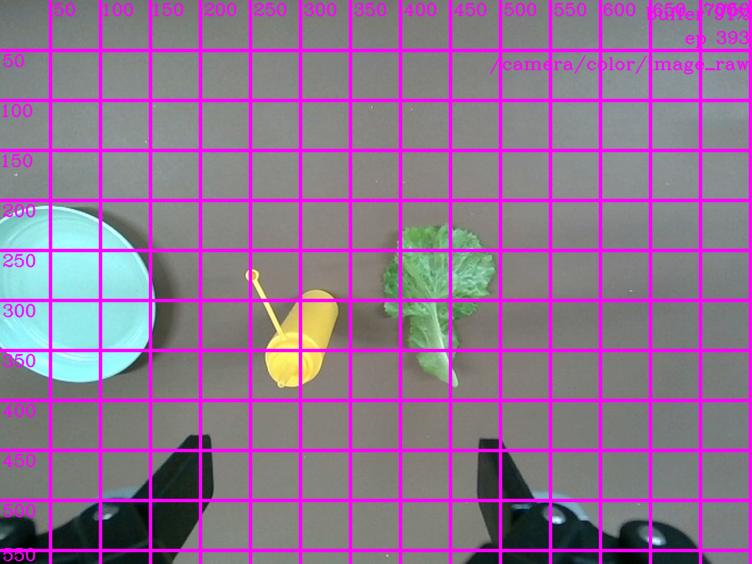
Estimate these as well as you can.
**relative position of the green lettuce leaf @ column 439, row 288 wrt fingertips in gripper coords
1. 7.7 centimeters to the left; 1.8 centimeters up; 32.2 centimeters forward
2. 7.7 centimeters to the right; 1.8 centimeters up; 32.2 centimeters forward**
2

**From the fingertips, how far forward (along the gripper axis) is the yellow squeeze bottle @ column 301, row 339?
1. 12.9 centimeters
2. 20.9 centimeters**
2

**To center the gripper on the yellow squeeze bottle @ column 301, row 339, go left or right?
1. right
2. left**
2

